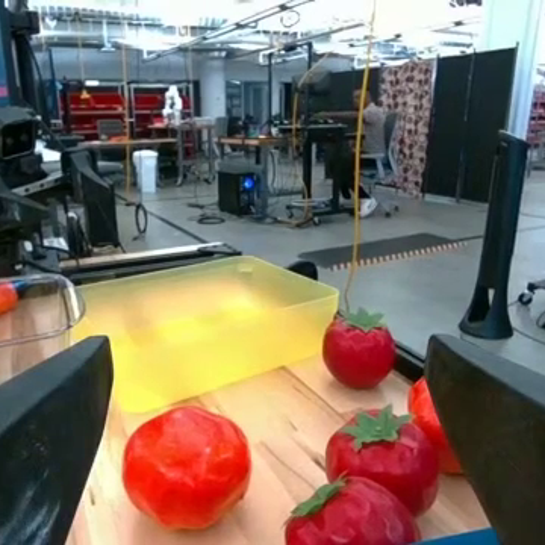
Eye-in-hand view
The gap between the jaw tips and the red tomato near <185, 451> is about 19.7 cm.
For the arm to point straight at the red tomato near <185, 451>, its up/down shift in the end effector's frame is 14.0 cm down.
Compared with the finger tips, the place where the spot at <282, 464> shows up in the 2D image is lower.
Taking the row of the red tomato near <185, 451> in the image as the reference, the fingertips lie above it.
